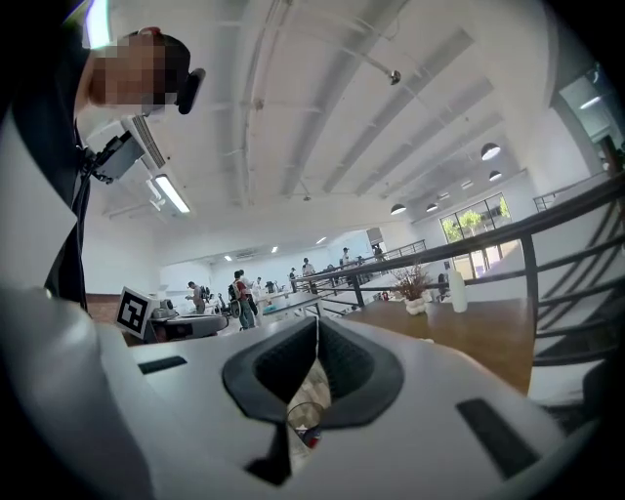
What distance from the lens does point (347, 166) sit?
3.92m

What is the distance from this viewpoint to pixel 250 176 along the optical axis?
294.1 cm

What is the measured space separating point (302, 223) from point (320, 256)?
73.50 inches

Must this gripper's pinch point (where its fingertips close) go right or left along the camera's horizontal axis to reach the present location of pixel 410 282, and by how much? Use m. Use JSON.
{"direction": "right", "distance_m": 0.475}

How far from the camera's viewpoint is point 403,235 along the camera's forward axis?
560.6 cm

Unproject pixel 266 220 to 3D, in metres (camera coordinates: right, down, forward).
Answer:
(-1.513, -0.755, 4.192)

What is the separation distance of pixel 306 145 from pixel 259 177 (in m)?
1.38

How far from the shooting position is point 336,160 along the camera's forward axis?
3.76 meters

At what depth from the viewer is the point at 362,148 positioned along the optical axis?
3.28m

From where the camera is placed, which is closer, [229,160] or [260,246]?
[229,160]

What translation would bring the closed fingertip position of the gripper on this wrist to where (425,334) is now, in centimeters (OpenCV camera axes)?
(43.2, 29.7, 34.2)

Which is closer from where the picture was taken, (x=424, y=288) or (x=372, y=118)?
(x=424, y=288)

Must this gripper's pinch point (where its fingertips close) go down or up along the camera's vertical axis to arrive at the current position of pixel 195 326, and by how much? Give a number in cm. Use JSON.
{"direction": "down", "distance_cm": 7.3}

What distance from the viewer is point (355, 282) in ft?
5.02

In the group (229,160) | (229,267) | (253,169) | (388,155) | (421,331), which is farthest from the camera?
(229,267)

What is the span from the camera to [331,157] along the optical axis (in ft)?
11.78

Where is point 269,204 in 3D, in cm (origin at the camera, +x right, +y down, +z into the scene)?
(-148.0, -126.5, 431.5)

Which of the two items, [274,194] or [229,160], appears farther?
[274,194]

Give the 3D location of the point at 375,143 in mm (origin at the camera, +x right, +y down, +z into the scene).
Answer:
(1518, -2675, 3230)

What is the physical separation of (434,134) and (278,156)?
4025 millimetres

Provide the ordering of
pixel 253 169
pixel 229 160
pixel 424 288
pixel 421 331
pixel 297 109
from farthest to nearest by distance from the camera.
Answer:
1. pixel 253 169
2. pixel 229 160
3. pixel 297 109
4. pixel 424 288
5. pixel 421 331

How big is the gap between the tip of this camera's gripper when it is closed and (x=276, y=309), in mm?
1889

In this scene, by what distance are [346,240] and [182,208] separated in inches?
199.43

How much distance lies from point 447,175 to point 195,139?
740.4cm

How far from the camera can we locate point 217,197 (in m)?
3.34

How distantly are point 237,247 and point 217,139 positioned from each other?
2.66 m

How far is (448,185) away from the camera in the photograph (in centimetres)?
428.0
